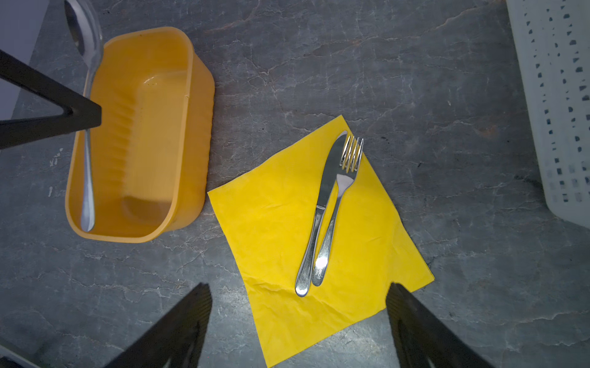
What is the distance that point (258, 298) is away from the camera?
24.5 cm

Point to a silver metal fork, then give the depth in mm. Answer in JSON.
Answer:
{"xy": [351, 155], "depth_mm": 249}

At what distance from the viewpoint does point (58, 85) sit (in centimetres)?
13.4

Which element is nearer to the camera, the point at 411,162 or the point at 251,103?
the point at 411,162

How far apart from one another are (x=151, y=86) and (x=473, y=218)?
1.542ft

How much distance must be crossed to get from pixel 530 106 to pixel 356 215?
198mm

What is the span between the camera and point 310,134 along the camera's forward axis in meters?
0.264

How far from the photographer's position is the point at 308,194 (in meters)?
0.253

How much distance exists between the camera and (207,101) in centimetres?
27.7

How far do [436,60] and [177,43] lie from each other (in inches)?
12.77

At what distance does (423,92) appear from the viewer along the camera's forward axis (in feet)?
0.799

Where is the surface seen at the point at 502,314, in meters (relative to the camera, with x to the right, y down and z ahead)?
(0.197, 0.125, 0.199)

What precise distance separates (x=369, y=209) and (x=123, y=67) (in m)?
0.391

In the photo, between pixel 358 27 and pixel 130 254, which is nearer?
pixel 358 27

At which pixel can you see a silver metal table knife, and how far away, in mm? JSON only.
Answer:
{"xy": [329, 172], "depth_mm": 252}

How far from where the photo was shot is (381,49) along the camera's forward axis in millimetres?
262

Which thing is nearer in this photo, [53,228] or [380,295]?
[380,295]

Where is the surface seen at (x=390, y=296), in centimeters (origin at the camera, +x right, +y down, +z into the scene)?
(3.9, 4.8, 8.8)

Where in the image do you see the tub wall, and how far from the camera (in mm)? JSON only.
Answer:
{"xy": [197, 127], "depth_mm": 258}

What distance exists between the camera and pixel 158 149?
1.030ft
